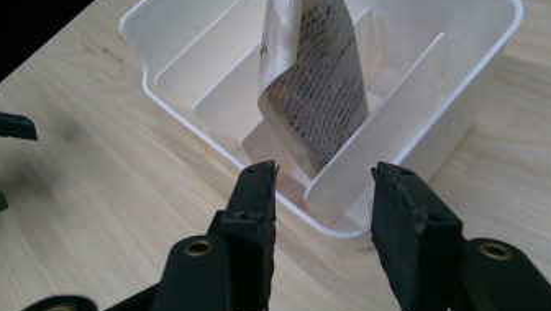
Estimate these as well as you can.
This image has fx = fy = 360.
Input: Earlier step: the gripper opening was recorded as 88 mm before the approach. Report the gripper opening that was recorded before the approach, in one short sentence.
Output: The gripper opening was recorded as 88 mm.
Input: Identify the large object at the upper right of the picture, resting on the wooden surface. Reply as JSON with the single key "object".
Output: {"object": "white plastic bin with dividers"}
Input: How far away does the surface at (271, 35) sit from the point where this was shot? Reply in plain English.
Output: The camera sees the surface at (271, 35) at a depth of 0.12 m.
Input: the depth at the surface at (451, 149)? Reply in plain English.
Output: The photo places the surface at (451, 149) at a depth of 0.21 m.
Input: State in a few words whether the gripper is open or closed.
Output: Open, jaws apart
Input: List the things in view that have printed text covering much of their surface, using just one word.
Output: Packet
